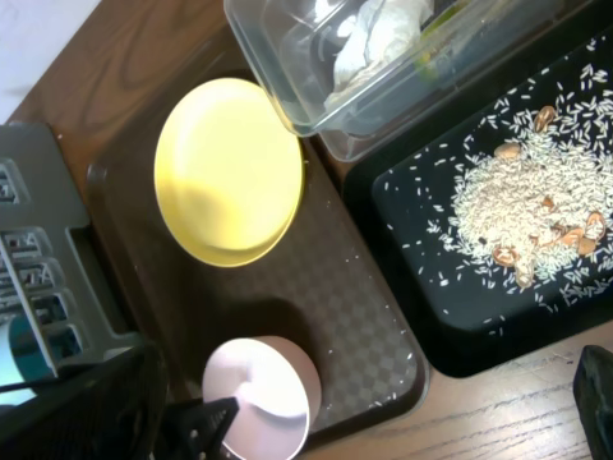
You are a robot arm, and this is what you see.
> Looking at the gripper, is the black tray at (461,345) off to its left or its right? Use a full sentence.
In this image, the black tray at (461,345) sits on the gripper's right.
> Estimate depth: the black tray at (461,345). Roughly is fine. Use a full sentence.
The camera is separated from the black tray at (461,345) by 35 cm.
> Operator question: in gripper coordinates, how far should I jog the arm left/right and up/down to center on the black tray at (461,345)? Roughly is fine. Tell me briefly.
Shift 8 cm to the right and 16 cm down.
